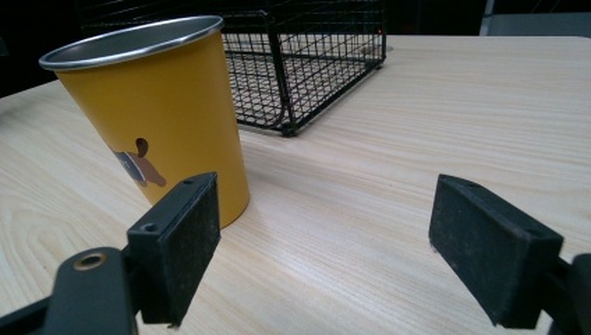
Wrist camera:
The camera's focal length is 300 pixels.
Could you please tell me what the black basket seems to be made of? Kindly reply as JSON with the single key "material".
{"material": "metal wire"}
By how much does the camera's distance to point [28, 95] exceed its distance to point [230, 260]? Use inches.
Close to 13.9 inches.
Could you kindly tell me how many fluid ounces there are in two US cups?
16 US fluid ounces
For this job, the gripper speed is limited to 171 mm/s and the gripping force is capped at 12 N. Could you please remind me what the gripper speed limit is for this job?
The gripper speed limit is 171 mm/s.
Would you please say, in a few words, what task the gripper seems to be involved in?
Possibly reaching for a cup
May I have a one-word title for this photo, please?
Tabletop
